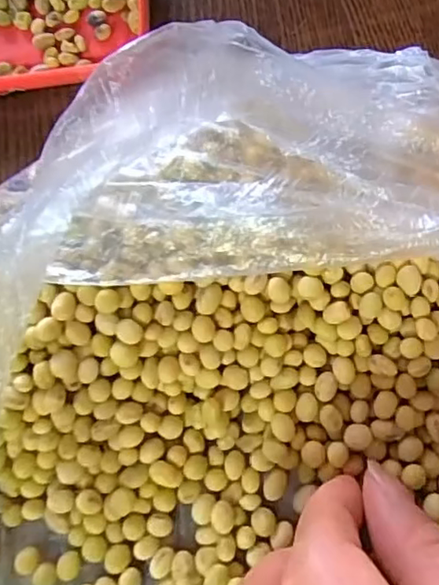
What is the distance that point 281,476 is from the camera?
0.20 m

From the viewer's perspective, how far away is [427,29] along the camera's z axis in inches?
8.64

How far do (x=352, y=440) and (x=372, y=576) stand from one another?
0.175ft

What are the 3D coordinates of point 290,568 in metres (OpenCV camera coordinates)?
(0.018, 0.063, 0.156)

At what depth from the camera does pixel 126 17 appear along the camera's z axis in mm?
233

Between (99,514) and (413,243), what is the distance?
13.1 cm

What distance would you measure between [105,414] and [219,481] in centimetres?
4.2

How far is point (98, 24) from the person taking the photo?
233 mm

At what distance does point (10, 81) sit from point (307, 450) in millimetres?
181

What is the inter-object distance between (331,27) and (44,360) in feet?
0.55

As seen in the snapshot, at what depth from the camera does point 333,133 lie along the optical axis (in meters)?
0.16

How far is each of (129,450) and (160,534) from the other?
28 millimetres

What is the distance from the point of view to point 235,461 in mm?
207

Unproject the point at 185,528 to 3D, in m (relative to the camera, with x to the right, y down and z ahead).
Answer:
(-0.009, 0.072, 0.212)

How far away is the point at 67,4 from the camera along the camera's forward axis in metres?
0.24

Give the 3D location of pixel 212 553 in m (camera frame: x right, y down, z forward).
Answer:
(0.000, 0.077, 0.204)

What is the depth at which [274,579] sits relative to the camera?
0.17 meters

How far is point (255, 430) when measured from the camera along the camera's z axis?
206mm
